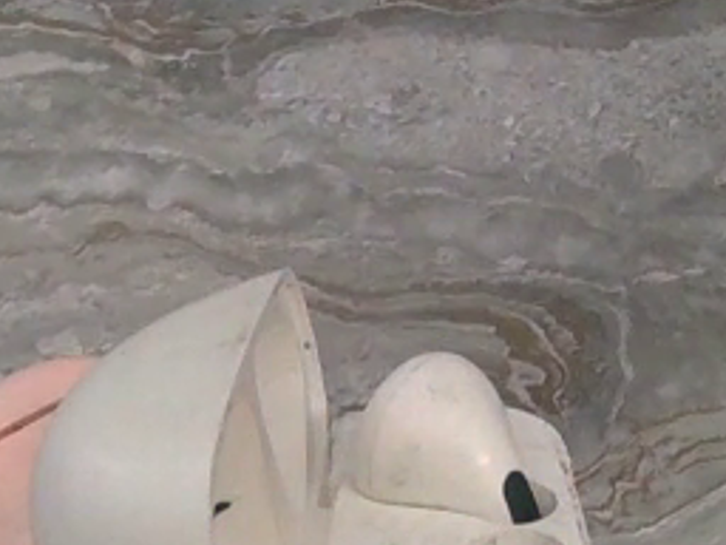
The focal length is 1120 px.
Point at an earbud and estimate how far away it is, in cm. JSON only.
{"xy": [435, 444], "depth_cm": 8.7}
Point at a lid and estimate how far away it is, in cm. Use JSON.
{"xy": [188, 449], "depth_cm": 6.6}
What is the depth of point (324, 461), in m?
0.09
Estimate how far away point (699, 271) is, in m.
0.25
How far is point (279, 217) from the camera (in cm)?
27.1
